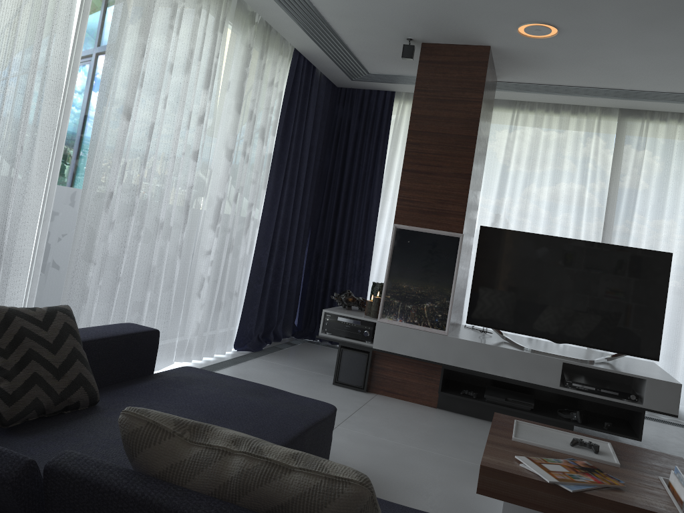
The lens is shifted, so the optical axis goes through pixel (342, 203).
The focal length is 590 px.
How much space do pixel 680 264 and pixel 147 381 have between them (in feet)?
14.5

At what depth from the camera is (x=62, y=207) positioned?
314 centimetres

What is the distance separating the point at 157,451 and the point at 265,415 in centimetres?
138

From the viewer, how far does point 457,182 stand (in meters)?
4.14

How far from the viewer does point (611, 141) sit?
17.3 feet

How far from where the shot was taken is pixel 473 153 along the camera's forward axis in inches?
163

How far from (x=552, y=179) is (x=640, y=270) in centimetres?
165

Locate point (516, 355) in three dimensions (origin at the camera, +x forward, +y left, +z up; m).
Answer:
(3.85, -1.14, -0.99)

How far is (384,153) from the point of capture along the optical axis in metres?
5.82

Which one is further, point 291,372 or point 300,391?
point 291,372

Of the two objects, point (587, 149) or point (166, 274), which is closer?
point (166, 274)

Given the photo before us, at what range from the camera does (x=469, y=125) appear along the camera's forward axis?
416 cm

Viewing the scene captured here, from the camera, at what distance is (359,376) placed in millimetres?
4164

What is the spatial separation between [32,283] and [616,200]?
455 cm

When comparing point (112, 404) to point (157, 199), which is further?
point (157, 199)

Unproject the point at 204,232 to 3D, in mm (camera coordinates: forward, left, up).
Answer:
(4114, 962, -197)

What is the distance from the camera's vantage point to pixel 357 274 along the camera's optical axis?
18.9 feet

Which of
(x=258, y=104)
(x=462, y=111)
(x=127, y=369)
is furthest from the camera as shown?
(x=258, y=104)

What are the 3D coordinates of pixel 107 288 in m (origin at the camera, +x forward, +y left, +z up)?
(3.24, 1.29, -0.47)

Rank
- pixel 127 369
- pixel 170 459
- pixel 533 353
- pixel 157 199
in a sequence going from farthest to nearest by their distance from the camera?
pixel 533 353, pixel 157 199, pixel 127 369, pixel 170 459

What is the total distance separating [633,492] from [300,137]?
3900mm

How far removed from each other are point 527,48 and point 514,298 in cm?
174

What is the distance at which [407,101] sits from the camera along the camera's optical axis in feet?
19.4
